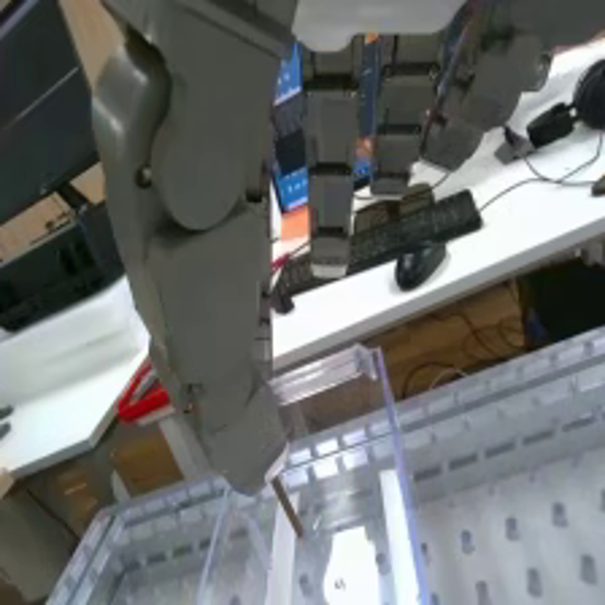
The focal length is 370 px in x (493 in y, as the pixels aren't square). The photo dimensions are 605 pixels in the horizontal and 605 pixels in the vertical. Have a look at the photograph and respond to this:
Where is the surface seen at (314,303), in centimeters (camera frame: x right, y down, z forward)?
(1.6, 0.4, 73.7)

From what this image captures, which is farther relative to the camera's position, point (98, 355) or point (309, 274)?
point (98, 355)

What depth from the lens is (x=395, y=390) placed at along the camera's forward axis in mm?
1743

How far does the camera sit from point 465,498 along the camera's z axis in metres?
0.237

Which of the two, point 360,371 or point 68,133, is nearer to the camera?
point 360,371

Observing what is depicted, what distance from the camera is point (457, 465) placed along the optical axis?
0.257 m

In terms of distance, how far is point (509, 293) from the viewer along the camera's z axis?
174.5cm

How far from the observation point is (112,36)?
246.8 cm

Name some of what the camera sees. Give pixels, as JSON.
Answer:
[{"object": "clear container", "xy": [392, 465]}]

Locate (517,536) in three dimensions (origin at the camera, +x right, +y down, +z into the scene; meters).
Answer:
(0.118, 0.100, 0.206)

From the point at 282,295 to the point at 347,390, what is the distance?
1.645 feet

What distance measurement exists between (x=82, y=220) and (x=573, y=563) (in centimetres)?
103.4

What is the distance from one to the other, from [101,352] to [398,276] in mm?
796

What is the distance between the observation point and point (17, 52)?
94.8 cm

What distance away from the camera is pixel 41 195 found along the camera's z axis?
1.055 metres

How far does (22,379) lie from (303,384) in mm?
1090

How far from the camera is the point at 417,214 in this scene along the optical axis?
82.4 centimetres

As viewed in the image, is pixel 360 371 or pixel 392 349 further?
pixel 392 349
